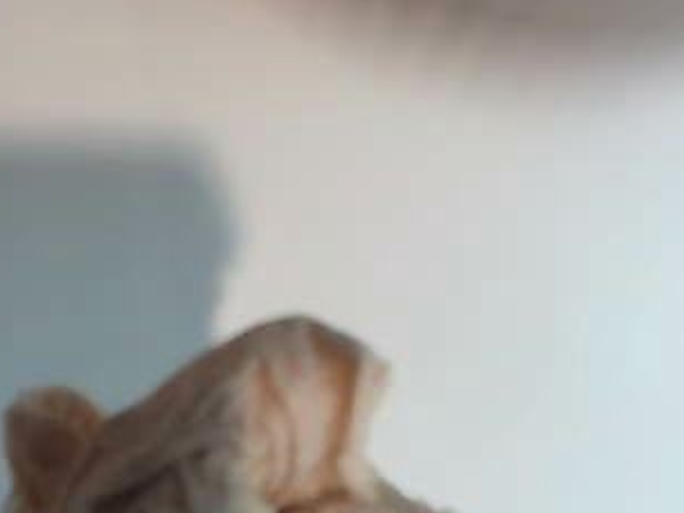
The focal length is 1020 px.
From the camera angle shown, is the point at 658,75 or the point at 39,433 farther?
the point at 658,75

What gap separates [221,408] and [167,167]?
11.1 centimetres

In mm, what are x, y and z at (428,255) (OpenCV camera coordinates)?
(16, 0, 196)

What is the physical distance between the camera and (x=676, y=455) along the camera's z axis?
20.0cm

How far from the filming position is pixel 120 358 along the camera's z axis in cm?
18.2

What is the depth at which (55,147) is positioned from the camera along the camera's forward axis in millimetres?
184

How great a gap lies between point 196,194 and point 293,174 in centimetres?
1.9

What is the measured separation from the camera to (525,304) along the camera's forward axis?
19.8 cm

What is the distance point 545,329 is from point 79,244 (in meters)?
0.09

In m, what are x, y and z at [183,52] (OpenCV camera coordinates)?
(-0.030, -0.039, 0.191)

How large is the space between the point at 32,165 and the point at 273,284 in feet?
0.16

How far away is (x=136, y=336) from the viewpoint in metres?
0.18

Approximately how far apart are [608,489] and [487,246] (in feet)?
0.16

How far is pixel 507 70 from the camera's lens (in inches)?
7.68

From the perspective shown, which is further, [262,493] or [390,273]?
[390,273]

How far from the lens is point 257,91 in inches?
7.59

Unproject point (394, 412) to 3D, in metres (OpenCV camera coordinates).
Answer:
(0.009, 0.029, 0.191)

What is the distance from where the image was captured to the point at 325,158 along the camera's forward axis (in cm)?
19.4

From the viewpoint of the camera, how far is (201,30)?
192 millimetres

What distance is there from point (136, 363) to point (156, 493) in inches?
4.12

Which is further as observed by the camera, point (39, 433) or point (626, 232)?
point (626, 232)
